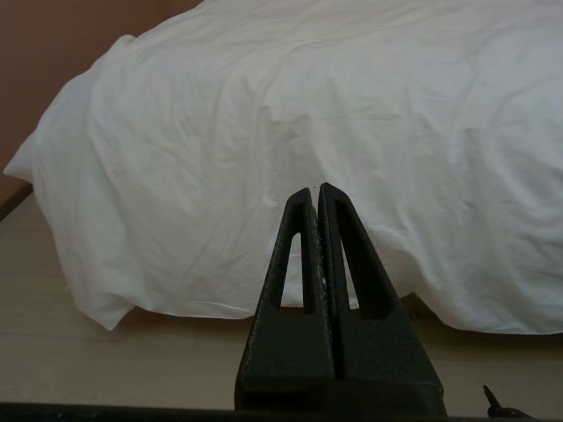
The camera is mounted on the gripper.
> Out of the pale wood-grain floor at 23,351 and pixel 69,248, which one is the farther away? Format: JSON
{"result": "pale wood-grain floor at 23,351"}
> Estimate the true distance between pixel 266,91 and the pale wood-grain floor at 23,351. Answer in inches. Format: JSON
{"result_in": 33.7}
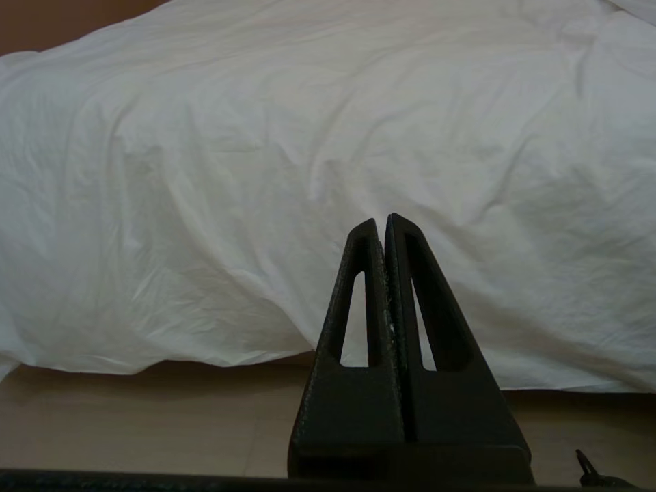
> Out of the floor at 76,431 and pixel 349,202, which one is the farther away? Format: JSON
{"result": "floor at 76,431"}
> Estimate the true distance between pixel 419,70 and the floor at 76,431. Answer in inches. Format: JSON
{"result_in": 35.8}
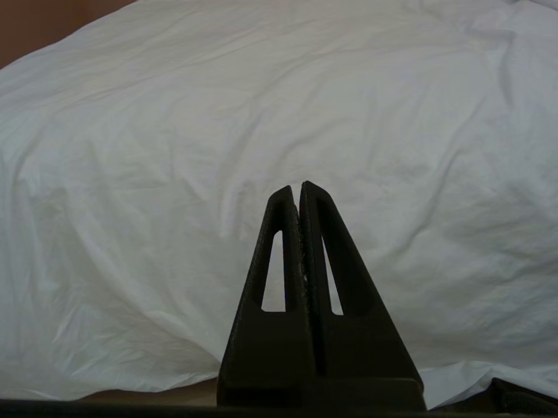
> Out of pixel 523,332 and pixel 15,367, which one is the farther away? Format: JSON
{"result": "pixel 15,367"}
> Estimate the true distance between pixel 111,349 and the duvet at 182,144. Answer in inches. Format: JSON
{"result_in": 13.5}
